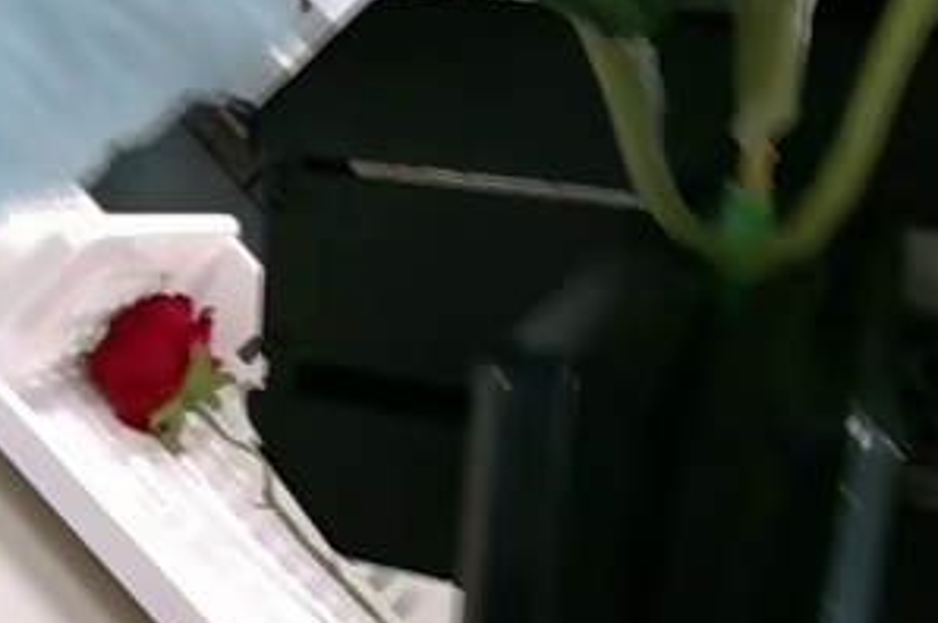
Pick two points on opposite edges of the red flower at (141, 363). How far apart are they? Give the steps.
True span ≈ 7.9 cm
Opposite edges: (107, 403), (193, 307)
Span in the image = √((193 - 107)² + (403 - 307)²) = 129 px
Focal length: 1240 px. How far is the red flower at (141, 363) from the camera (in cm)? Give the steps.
Distance = focal length · true span / span in the image = 1240 · 7.9 / 129 = 75.9 cm
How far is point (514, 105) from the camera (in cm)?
12.1
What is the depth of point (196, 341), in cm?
78.0
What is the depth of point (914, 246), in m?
0.10
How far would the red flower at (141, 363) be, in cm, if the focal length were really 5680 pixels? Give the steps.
Distance = focal length · true span / span in the image = 5680 · 7.9 / 129 = 347.8 cm
